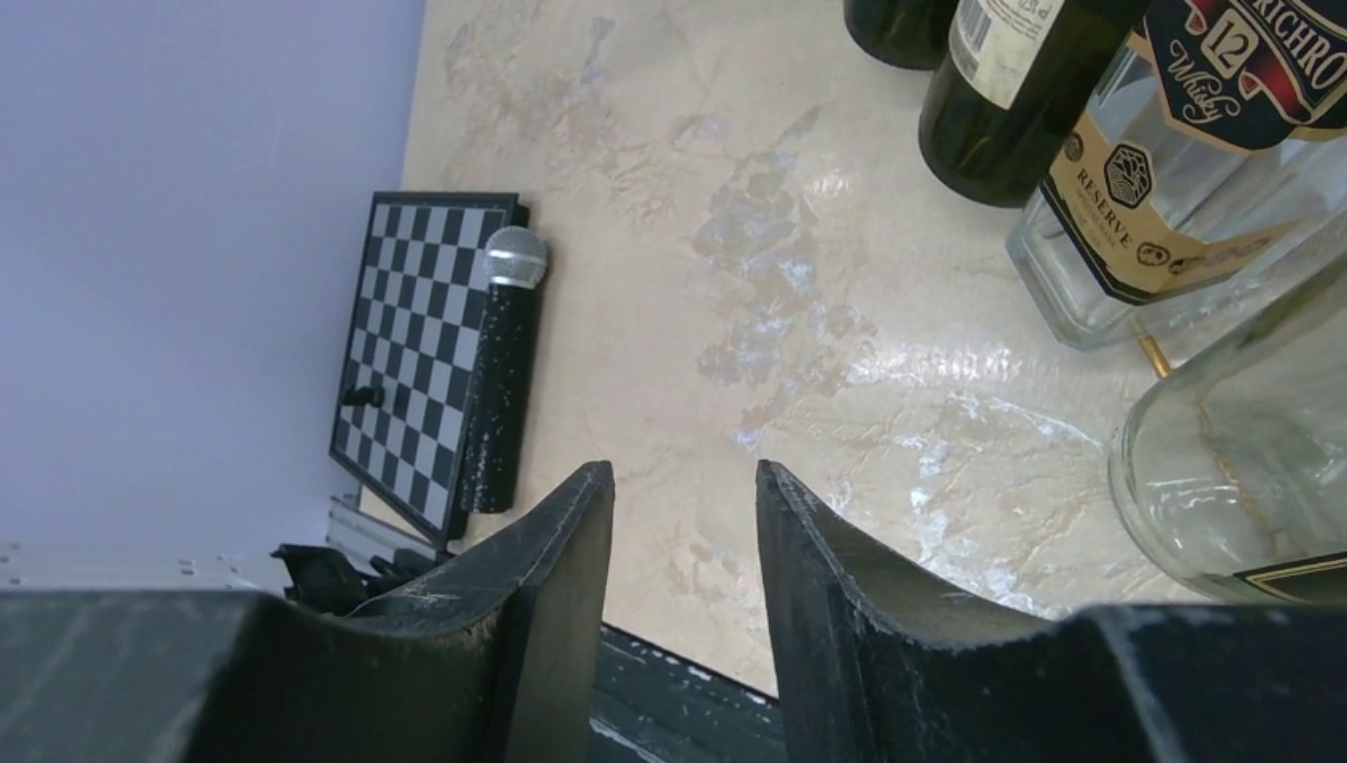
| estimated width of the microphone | 1.9 in. |
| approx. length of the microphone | 9.0 in. |
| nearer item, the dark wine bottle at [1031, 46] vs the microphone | The dark wine bottle. |
